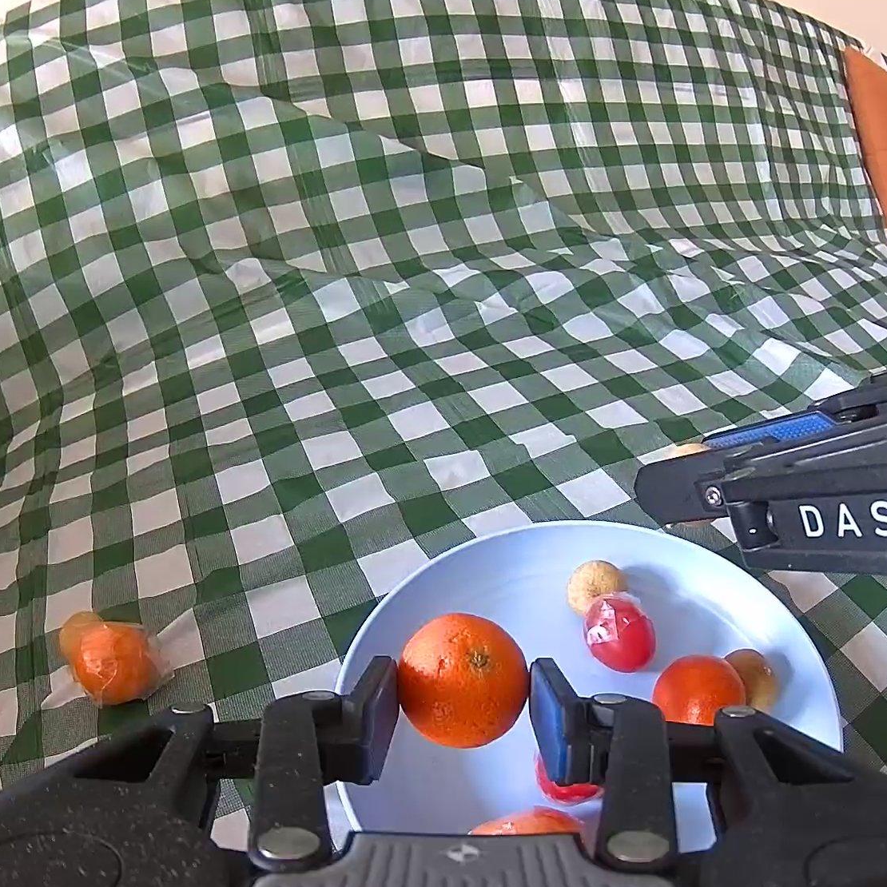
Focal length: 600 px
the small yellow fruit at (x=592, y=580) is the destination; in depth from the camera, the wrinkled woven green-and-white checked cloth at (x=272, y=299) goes closer
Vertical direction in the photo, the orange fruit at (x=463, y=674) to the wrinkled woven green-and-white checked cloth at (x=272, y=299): up.
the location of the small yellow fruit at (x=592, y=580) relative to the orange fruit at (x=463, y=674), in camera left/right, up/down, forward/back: 6cm right, 1cm up and 12cm forward
